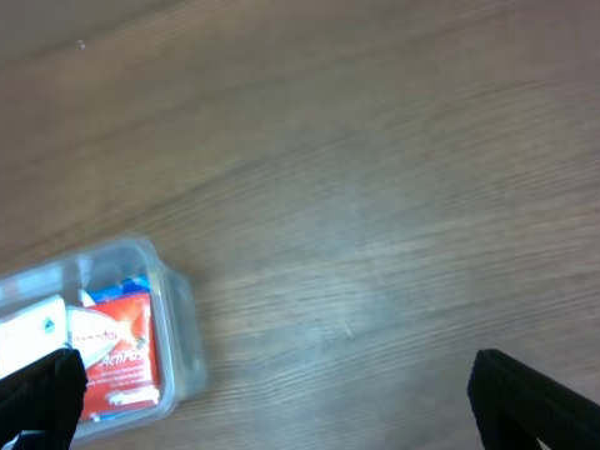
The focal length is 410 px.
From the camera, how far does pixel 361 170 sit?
403mm

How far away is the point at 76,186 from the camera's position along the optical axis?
1.460 ft

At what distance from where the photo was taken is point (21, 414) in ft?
0.235

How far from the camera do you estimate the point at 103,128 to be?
18.28 inches

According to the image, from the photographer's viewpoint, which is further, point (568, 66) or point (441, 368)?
point (568, 66)

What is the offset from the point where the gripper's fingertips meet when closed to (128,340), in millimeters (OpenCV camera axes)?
(-130, 58, 219)

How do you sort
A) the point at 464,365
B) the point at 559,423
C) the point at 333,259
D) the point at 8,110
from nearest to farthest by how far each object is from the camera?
the point at 559,423, the point at 464,365, the point at 333,259, the point at 8,110

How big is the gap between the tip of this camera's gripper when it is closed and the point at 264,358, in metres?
0.281

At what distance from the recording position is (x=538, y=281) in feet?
1.151

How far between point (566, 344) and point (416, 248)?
135 mm

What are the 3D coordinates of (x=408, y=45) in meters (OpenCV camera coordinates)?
(0.114, -0.191, 0.438)

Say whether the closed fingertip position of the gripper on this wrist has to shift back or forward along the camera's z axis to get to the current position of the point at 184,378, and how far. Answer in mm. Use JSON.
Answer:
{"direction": "forward", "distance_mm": 243}

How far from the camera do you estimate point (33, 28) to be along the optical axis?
48.9 centimetres

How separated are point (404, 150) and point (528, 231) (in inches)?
5.11

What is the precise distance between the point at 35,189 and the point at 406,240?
417 millimetres

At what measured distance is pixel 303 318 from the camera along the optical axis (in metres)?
0.367

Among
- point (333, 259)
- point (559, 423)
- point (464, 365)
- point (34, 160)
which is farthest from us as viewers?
point (34, 160)

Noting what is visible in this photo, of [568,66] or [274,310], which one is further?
[568,66]

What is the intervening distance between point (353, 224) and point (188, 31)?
0.320 metres

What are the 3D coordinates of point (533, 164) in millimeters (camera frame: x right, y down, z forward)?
(211, -55, 381)

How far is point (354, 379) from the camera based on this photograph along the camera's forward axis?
0.346 metres

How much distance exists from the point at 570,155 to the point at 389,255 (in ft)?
0.608

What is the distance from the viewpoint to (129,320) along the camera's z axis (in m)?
0.319

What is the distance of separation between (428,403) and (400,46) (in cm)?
35.0

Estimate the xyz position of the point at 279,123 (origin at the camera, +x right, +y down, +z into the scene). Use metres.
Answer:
(-0.023, -0.109, 0.432)

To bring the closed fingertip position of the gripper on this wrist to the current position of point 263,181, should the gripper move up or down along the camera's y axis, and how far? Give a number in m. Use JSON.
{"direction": "up", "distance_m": 0.079}

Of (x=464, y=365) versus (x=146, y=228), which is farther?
(x=146, y=228)
